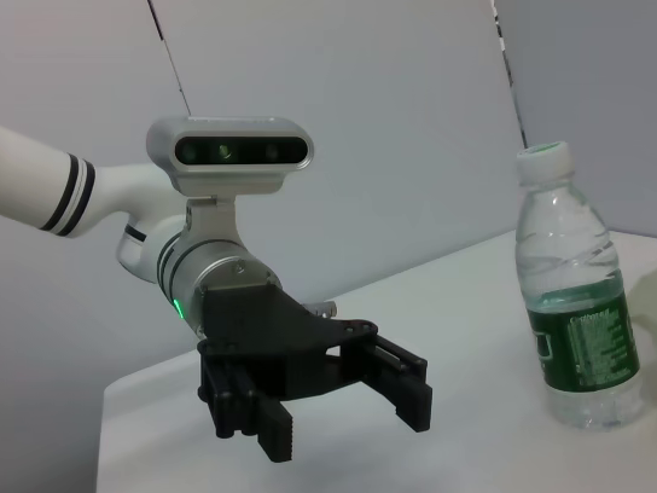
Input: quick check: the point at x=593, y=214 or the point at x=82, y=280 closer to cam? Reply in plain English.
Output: The point at x=593, y=214 is nearer the lens.
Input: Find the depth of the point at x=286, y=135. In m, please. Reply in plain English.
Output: 0.403 m from the camera.
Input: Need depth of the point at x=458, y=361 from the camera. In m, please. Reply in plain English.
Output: The point at x=458, y=361 sits about 0.622 m away.
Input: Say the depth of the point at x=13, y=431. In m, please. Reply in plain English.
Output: It's roughly 0.858 m from the lens.
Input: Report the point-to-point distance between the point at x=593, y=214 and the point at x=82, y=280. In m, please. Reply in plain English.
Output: Approximately 0.608 m.
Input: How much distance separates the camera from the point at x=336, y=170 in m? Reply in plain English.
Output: The point at x=336, y=170 sits about 0.909 m away.
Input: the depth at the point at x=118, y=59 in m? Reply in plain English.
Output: The point at x=118, y=59 sits about 0.825 m away.
